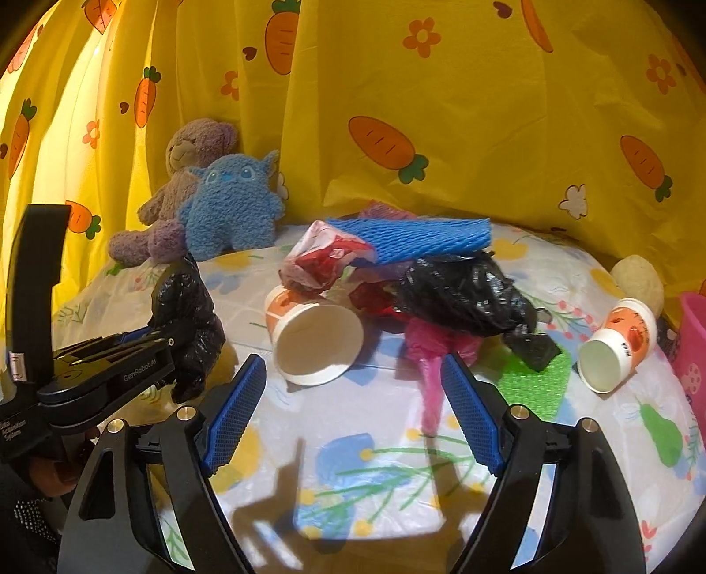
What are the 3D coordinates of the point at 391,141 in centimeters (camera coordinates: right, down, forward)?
(7.4, -27.2, 44.4)

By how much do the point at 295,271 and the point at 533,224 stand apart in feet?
1.42

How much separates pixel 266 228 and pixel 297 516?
0.41 metres

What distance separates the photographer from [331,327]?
200 millimetres

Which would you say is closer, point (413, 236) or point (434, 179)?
point (413, 236)

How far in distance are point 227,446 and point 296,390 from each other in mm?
141

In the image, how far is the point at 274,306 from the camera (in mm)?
218

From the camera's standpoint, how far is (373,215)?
14.21 inches

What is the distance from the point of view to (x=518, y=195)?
0.37 m

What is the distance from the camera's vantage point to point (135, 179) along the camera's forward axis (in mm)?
499

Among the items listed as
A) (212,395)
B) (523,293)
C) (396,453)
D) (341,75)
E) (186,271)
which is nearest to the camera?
(212,395)

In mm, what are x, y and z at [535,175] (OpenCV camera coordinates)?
(286, -177, 323)

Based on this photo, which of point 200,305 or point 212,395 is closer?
point 212,395

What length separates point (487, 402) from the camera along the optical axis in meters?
0.08

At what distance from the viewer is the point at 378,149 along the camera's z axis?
0.46 metres

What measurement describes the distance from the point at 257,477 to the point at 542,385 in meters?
0.21

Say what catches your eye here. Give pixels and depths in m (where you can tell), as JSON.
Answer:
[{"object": "table", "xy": [353, 477], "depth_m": 0.142}, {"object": "blue creature", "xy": [232, 208], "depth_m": 0.411}, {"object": "purple bear", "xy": [185, 177]}]

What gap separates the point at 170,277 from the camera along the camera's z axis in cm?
17.4
